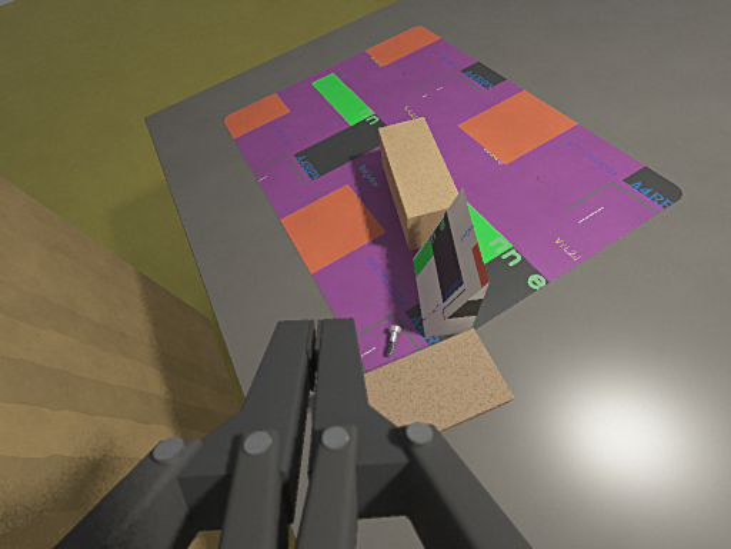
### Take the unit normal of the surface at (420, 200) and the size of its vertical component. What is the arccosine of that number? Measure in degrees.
0°

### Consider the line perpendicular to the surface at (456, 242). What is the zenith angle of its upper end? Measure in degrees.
67°

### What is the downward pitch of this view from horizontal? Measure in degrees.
60°

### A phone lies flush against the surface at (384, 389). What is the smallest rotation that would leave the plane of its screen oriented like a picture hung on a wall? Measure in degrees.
90°

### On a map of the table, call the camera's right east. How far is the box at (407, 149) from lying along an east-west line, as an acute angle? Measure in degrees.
79°

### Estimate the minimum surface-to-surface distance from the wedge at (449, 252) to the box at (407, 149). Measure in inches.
0.5 inches

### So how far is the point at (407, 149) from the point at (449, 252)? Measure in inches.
5.6 inches

